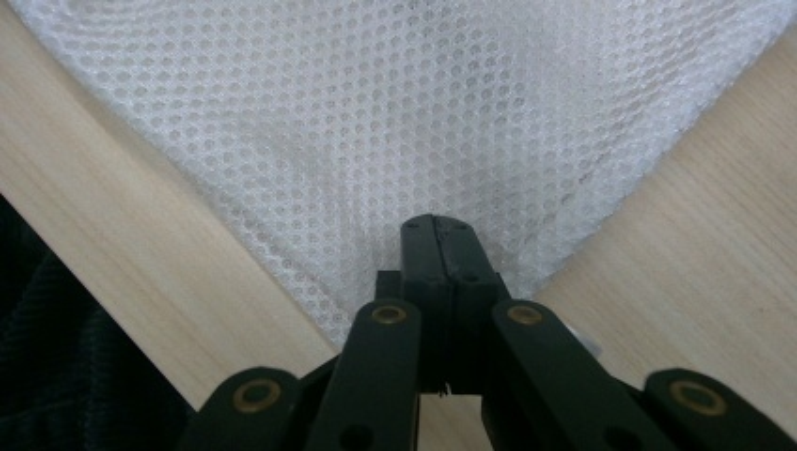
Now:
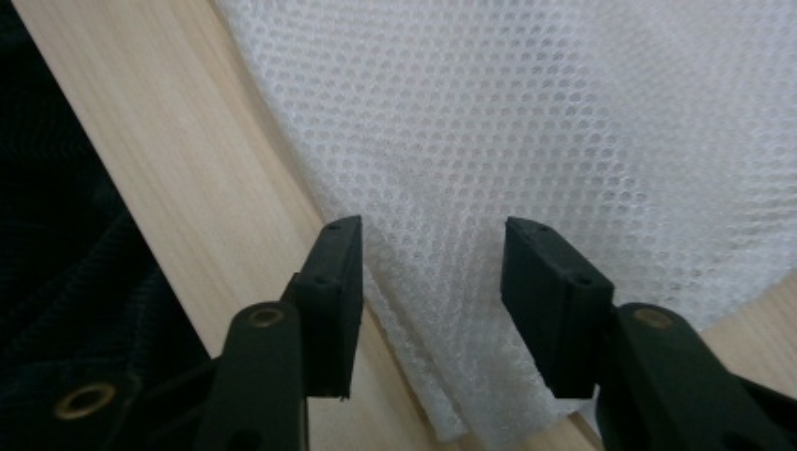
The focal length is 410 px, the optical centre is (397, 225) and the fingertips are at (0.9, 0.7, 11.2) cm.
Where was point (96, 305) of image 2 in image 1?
[44, 348]
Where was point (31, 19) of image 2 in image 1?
out of view
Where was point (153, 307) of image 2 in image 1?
[104, 337]
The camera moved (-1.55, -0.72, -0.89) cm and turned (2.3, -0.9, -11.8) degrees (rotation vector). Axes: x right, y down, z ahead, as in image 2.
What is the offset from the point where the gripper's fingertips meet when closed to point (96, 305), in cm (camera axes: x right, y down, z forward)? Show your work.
Match in image 1: (44, 348)
Lens distortion: small
Corrected for the turn = (44, 348) rotated by (-2.3, 0.9, 11.8) degrees = (33, 290)
Disparity in x = 33 - 96 = -63 px
Pixels from centre = 33 - 397 = -364 px
Depth = (focal length × move right - pixels from centre × move ahead) / disparity = (410 × (-1.55) - (-364) × (-0.89)) / (-63) = (-635.5 - 323.96) / (-63) = -959.46 / (-63) = 15.2 cm
Right of the camera = (x - centre x) × depth / focal length = (96 - 397) × 15.2 / 410 = -11.2 cm
Down from the camera = (y - centre y) × depth / focal length = (305 - 225) × 15.2 / 410 = 3.0 cm
Offset = (right, down, depth) - fingertips = (-11.2, 3.0, 15.2) - (0.9, 0.7, 11.2) = (-12.1, 2.3, 4.0) cm
Between the fingers? no
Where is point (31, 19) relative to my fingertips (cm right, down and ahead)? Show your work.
Match in image 1: out of view, so can't triangulate
Depth ≈ 13.6 cm
Right of the camera = (x - centre x) × depth / focal length = (31 - 397) × 13.6 / 410 = -12.1 cm
Down from the camera = (y - centre y) × depth / focal length = (19 - 225) × 13.6 / 410 = -6.8 cm
Offset = (right, down, depth) - fingertips = (-12.1, -6.8, 13.6) - (0.9, 0.7, 11.2) = (-13.0, -7.5, 2.4) cm
Between the fingers? no
